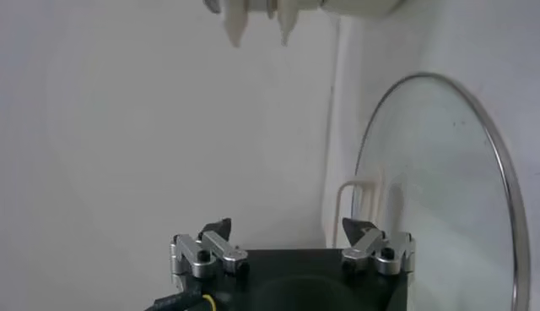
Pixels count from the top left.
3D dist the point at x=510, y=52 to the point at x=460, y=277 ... 15 centimeters
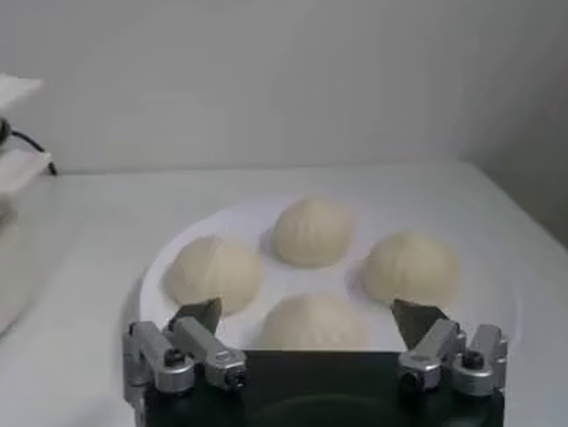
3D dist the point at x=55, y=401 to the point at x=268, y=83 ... 41 centimeters
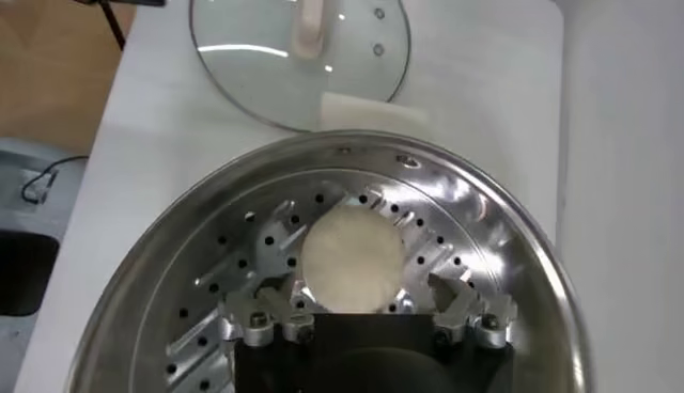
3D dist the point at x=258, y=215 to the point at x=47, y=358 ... 28 centimeters
